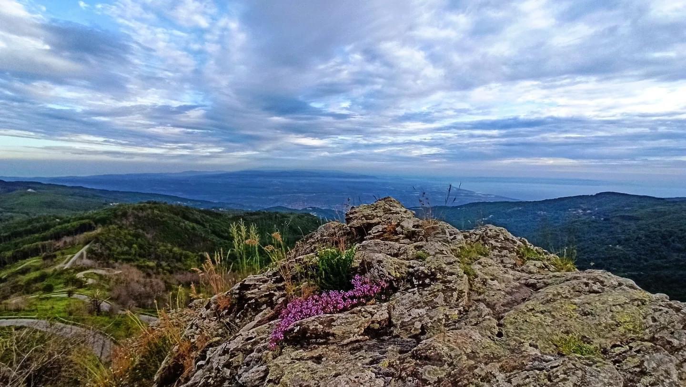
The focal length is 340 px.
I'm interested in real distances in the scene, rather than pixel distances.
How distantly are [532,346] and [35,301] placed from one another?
70053 mm

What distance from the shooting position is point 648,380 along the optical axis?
3193 millimetres

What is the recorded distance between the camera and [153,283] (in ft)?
213

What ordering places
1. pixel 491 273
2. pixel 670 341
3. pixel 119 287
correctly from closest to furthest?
pixel 670 341
pixel 491 273
pixel 119 287

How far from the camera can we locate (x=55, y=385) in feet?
25.5

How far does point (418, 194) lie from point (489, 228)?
206 centimetres

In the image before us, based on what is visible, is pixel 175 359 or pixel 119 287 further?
pixel 119 287

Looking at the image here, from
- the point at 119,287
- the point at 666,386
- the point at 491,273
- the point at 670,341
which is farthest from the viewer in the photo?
the point at 119,287

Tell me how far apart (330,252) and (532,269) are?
394 cm

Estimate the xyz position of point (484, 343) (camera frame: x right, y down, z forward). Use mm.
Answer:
(1548, 1642, 3701)

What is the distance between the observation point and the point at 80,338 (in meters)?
11.3

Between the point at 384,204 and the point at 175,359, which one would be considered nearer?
the point at 175,359

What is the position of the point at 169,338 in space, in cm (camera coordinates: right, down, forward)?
(-284, 237, 554)

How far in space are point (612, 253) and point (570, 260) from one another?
183 feet

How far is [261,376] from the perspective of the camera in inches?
143

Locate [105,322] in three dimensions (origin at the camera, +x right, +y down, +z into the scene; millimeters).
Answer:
(-27529, 14938, 39156)

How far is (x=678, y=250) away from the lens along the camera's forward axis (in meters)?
59.2

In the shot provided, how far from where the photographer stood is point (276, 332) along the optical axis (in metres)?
4.17

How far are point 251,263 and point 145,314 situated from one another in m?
44.0

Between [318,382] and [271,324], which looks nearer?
[318,382]

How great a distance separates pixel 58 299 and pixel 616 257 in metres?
84.7

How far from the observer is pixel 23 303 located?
50.9 metres

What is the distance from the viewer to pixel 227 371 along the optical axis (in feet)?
13.2
